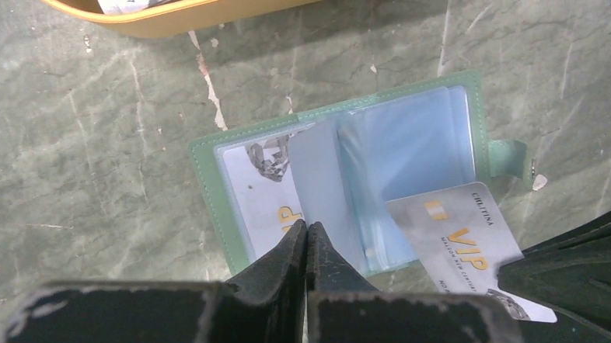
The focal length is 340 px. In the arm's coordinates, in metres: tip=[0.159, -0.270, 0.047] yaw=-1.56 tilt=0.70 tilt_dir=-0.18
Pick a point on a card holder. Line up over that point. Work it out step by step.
Card holder: at (254, 203)
Spot straight below the gripper: (302, 208)
Gap right in the image ≈ -0.025 m
Gap up in the image ≈ 0.001 m
Image right, in the arm's axes = (cos(yaw), sin(yaw)) = (cos(-1.56), sin(-1.56)) = (0.011, -1.000)
Image up, in the arm's axes = (-sin(yaw), cos(yaw)) = (1.000, 0.011)
Move = gap right × image right + gap up × image up = -0.025 × (0.011, -1.000) + 0.001 × (1.000, 0.011) = (0.001, 0.025) m
Goal = tip + move = (0.159, -0.270) + (0.001, 0.025) = (0.160, -0.245) m
Length of the move = √(0.001² + 0.025²) = 0.025 m
Lined up before moving (within 0.02 m)? 0.025 ≥ 0.02, so no
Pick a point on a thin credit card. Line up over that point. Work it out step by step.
Thin credit card: at (451, 223)
Spot straight below the gripper: (302, 208)
Gap right in the image ≈ 0.067 m
Gap up in the image ≈ 0.000 m
Image right, in the arm's axes = (cos(yaw), sin(yaw)) = (cos(-1.56), sin(-1.56)) = (0.011, -1.000)
Image up, in the arm's axes = (-sin(yaw), cos(yaw)) = (1.000, 0.011)
Move = gap right × image right + gap up × image up = 0.067 × (0.011, -1.000) + 0.000 × (1.000, 0.011) = (0.001, -0.067) m
Goal = tip + move = (0.159, -0.270) + (0.001, -0.067) = (0.160, -0.337) m
Length of the move = √(0.001² + (-0.067)²) = 0.067 m
Lined up before moving (within 0.02 m)? 0.067 ≥ 0.02, so no
